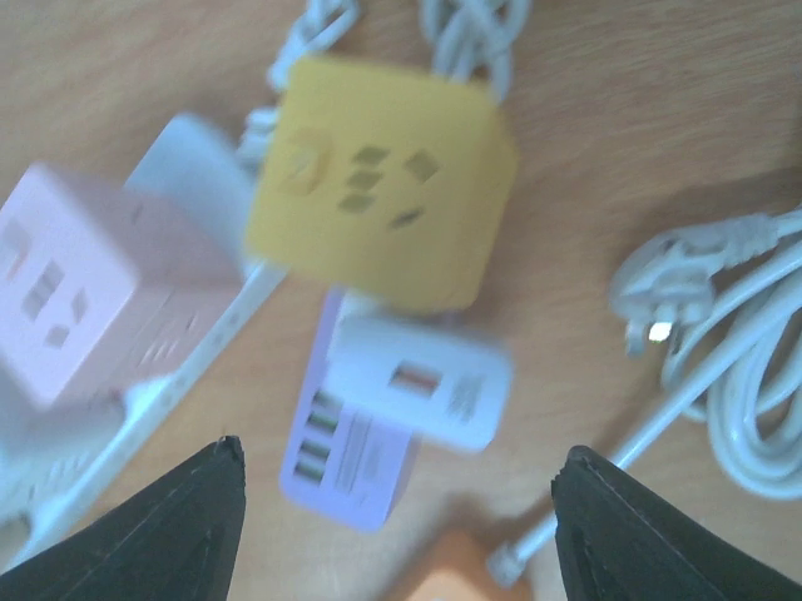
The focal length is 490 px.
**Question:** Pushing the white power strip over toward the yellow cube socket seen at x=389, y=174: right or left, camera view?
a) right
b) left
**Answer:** a

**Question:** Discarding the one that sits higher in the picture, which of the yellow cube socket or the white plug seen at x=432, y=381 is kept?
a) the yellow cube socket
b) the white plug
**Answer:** b

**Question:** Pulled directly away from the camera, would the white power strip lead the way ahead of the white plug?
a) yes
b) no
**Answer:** a

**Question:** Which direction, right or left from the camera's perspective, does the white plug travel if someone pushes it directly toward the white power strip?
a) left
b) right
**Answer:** a

